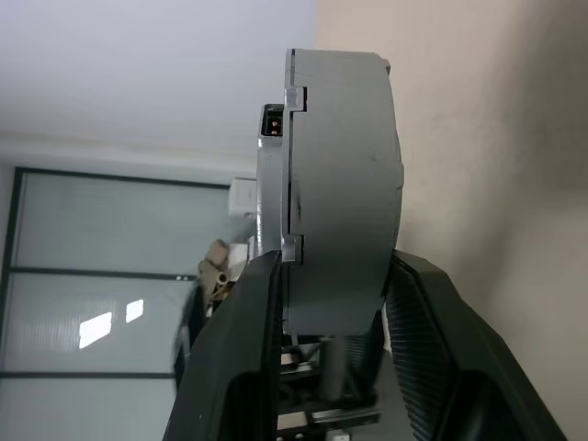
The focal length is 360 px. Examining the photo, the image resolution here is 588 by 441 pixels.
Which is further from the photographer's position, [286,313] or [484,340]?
[286,313]

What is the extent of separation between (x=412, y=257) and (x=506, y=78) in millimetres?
142

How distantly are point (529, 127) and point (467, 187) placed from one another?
48 millimetres

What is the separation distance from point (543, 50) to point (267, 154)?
0.142 meters

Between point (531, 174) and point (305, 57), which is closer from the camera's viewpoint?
point (305, 57)

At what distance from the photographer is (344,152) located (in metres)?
0.085

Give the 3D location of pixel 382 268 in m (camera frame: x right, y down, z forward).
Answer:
(0.022, 0.011, 0.087)

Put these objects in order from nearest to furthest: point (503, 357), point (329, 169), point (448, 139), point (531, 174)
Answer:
point (503, 357) < point (329, 169) < point (531, 174) < point (448, 139)

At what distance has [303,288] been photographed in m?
0.090

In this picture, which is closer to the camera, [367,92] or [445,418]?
[445,418]

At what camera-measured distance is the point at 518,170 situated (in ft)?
0.538

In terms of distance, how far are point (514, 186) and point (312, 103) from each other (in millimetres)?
124

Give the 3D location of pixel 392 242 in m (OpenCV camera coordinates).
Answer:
(0.024, 0.005, 0.085)

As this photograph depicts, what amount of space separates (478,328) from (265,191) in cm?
5.8

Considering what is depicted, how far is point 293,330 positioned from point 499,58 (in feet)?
0.577

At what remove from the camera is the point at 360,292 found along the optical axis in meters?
0.091

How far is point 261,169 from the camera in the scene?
0.098 m

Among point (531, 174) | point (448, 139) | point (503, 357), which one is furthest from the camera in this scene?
point (448, 139)

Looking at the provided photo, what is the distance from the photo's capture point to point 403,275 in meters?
0.079

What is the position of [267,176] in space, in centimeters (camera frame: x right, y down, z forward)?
(-0.6, -1.2, 9.6)

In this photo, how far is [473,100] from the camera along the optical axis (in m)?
0.201

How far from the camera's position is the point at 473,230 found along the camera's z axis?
192 millimetres

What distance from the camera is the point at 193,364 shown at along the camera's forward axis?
61mm
